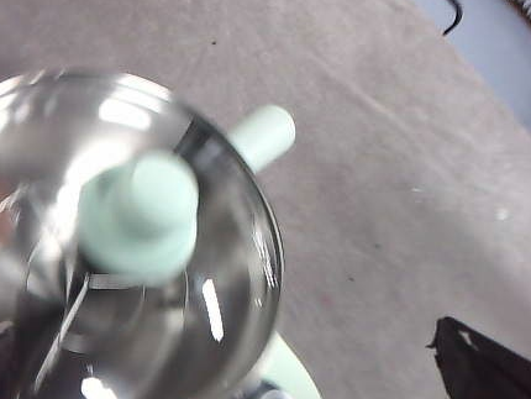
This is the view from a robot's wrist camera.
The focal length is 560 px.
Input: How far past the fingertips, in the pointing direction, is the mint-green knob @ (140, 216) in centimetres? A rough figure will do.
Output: It's 8 cm.
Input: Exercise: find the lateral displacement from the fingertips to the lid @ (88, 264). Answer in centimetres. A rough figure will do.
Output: For the lid @ (88, 264): 5 cm to the left.
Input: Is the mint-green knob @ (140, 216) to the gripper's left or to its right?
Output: Left, judging by the image.
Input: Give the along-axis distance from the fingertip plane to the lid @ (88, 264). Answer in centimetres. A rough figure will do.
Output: That'd be 8 cm.
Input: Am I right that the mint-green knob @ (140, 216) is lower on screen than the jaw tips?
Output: No.
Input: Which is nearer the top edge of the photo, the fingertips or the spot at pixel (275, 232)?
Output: The spot at pixel (275, 232) is closer to the top edge than the fingertips.
